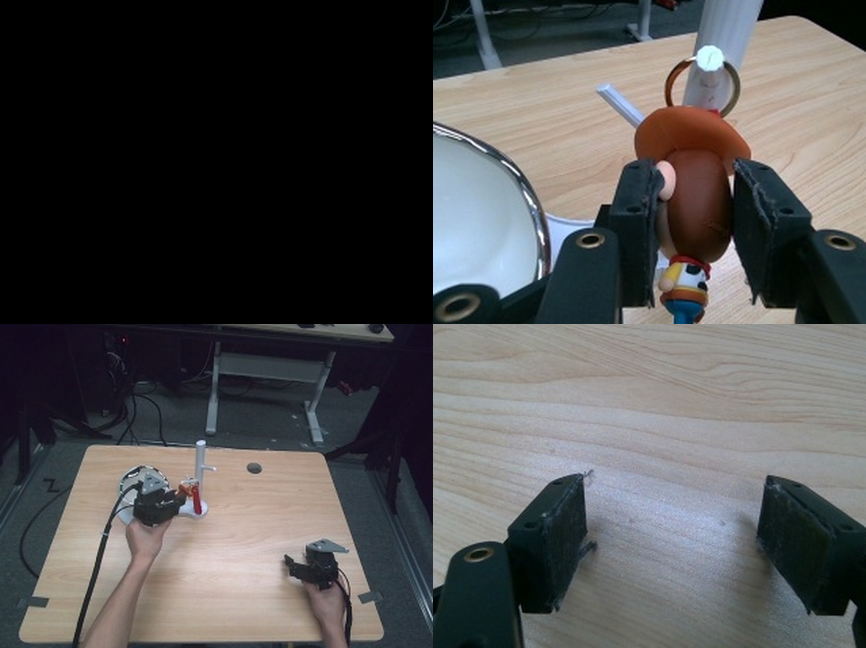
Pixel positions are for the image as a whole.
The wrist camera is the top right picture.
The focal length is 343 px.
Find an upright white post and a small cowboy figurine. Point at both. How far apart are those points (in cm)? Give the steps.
Upright white post: pixel (733, 15), depth ≈ 11.6 cm
Small cowboy figurine: pixel (693, 208), depth ≈ 9.7 cm
Difference across the image ≈ 6.6 cm
Depth difference = 11.6 - 9.7 = 1.9 cm
Total distance = √(difference across the image² + depth difference²) = √(6.6² + 1.9²) = 6.9 cm
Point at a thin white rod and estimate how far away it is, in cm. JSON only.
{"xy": [622, 107], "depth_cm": 16.6}
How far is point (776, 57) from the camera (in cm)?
44.8
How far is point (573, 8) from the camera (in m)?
1.98
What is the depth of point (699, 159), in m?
0.11
